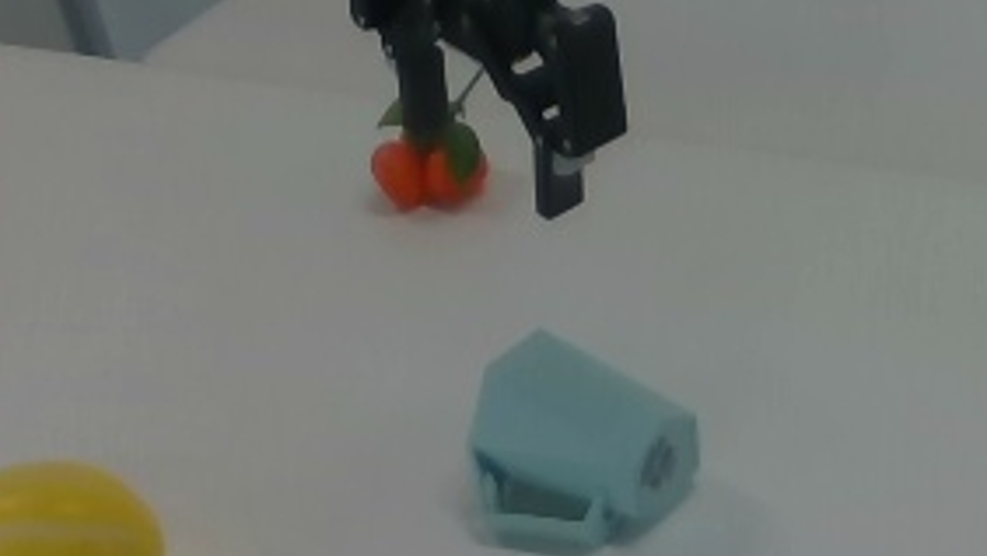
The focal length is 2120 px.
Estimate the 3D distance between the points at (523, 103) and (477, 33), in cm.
3.4
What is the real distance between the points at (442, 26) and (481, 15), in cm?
3.6
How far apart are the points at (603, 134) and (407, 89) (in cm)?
12.0
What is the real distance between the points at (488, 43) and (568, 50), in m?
0.045
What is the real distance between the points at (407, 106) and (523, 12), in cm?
11.8
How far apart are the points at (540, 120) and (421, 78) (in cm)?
9.7
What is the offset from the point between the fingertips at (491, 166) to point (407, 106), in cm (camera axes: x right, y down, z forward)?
-3.8, -2.7, 0.8
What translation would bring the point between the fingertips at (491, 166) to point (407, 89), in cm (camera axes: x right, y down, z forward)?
-3.7, -3.4, 0.3
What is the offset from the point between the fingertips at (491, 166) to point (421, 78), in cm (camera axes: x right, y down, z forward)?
-3.2, -3.9, 0.6
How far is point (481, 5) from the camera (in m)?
0.862
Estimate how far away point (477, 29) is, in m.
0.859
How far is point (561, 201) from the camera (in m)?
0.893
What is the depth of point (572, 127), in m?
0.852
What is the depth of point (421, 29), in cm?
90.1
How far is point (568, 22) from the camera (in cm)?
83.4
